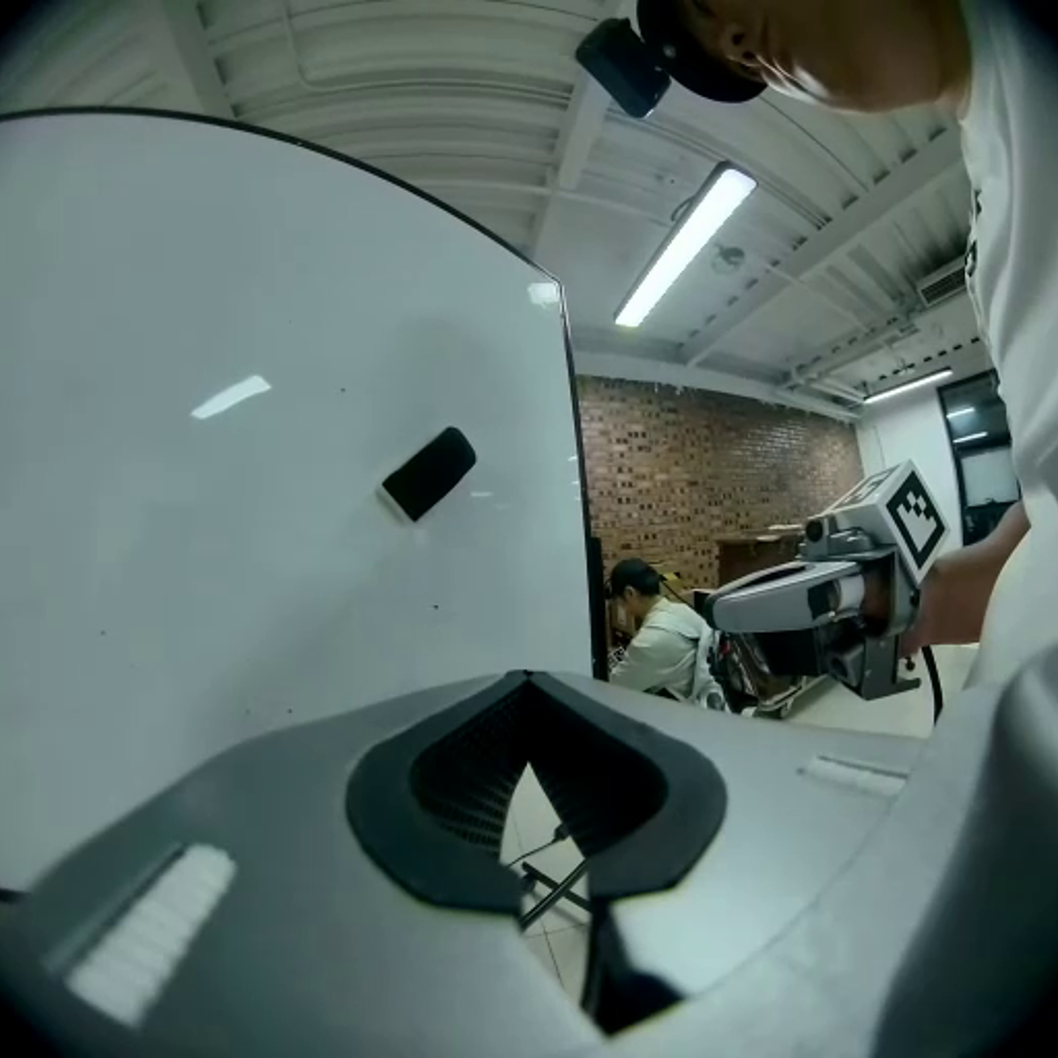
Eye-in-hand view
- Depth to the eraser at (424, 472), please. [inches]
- 12.9 in
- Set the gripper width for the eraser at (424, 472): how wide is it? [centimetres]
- 5.5 cm
